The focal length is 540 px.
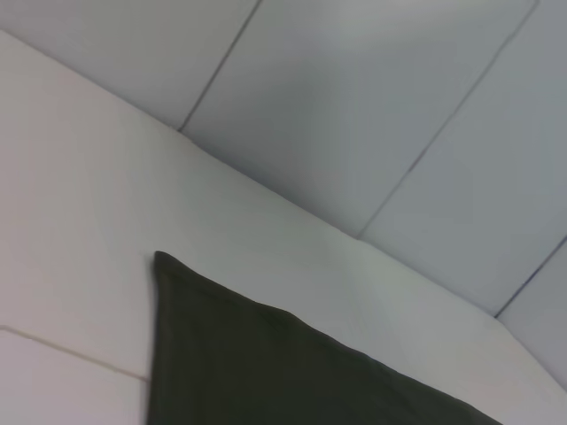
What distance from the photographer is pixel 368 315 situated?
650mm

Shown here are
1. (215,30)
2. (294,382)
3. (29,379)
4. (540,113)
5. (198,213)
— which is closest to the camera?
(29,379)

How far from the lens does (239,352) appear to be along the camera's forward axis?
395 millimetres

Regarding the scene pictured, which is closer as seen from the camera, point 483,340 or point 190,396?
point 190,396

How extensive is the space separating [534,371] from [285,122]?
0.588m

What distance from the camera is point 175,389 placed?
1.055 ft

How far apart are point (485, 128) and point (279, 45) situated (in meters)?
0.383

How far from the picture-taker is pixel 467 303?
1051 mm

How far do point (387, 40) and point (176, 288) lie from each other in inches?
22.91

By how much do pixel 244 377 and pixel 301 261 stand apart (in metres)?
0.304

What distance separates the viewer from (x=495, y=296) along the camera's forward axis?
3.514 feet

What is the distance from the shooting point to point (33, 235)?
36.8 centimetres

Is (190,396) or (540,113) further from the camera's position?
(540,113)

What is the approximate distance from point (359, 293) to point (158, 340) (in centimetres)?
39.3

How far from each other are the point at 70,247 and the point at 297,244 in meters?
0.372

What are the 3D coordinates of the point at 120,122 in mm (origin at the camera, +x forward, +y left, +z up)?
(691, 200, 119)

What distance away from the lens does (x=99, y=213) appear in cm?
45.2

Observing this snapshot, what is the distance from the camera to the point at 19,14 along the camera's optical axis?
715mm

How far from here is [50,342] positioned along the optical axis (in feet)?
0.965

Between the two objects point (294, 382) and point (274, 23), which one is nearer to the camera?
point (294, 382)

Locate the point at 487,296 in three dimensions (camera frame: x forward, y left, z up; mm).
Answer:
(1069, -413, -158)

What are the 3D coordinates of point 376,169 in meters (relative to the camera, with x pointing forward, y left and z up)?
(0.920, -0.170, 0.079)

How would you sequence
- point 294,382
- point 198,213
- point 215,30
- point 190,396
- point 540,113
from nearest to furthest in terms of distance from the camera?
point 190,396 < point 294,382 < point 198,213 < point 215,30 < point 540,113
